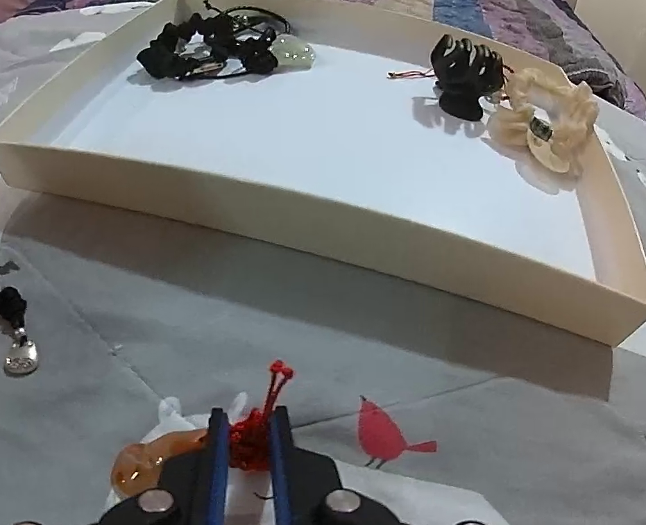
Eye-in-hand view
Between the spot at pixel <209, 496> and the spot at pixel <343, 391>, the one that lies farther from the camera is the spot at pixel <343, 391>.
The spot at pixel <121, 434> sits 12.1 cm from the camera.
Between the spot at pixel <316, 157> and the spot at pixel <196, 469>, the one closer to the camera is the spot at pixel <196, 469>.
